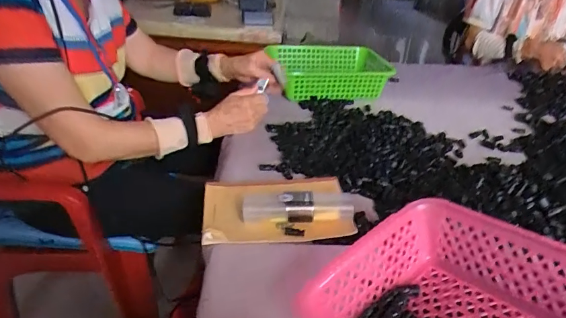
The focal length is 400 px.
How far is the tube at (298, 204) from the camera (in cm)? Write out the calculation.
Edge pixels: (241, 206), (355, 206)
Actual size ≈ 16.2 cm
Size in the image = 355 − 241 = 114 px
Distance = focal length × actual size ÷ size in the image = 400 × 16.2 ÷ 114 = 56.8 cm
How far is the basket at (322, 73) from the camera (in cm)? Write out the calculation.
Edge pixels: (281, 72), (396, 72)
Actual size ≈ 29.1 cm
Size in the image = 396 − 281 = 115 px
Distance = focal length × actual size ÷ size in the image = 400 × 29.1 ÷ 115 = 101.2 cm
